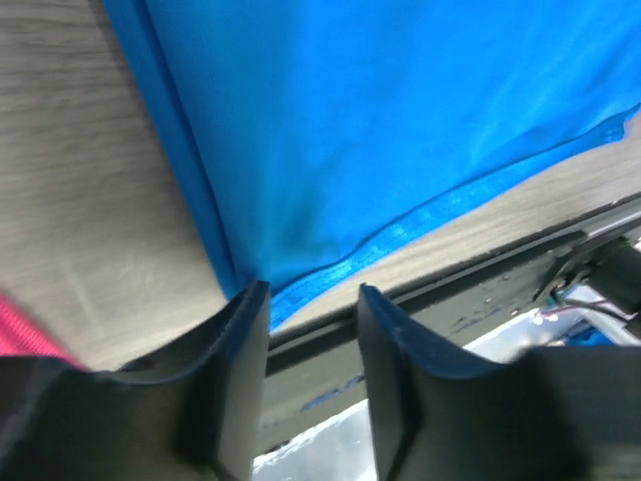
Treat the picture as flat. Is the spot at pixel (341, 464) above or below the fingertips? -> below
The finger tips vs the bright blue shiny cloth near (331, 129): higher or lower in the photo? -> lower
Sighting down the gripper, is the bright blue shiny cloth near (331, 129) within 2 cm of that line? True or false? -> false
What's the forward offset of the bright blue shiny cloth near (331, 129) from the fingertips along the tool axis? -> approximately 2.9 cm
